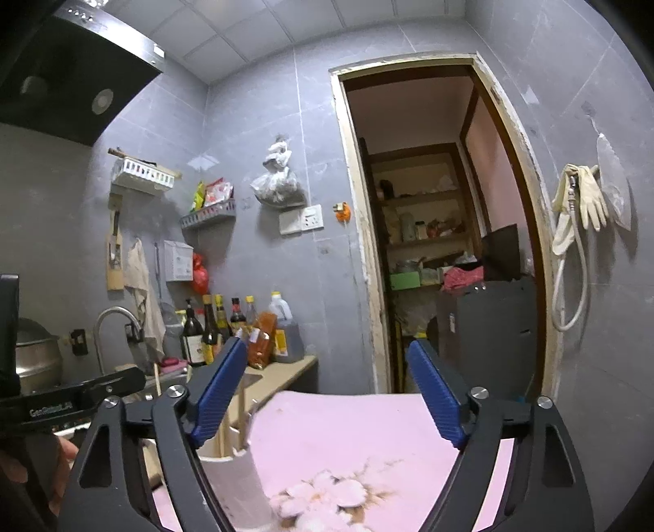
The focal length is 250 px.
Give me the depth of the point at column 408, row 141. (Unit: centimetres) Round it. Digits only. -> 193
What depth would a depth sensor at the camera report for the point at column 236, row 170 (centimetres)? Round it. Digits only. -> 103
What depth does the camera see the holder seen at column 237, row 463 at (centimetres)? Round it. Digits only. -> 15
I want to know how far the point at column 449, row 126 is from the camera. (Unit: centimetres) Round it. Digits only. -> 177
Say the depth of the point at column 315, row 90. (Unit: centimetres) Round it. Digits only. -> 92
If I'm looking through this camera, how far away is the point at column 129, row 255 (centimetres)? Round it. Digits only. -> 71
what's the real distance the holder seen at column 237, row 463 to the point at column 315, row 90
(Unit: centimetres) Round it. Digits only. -> 125
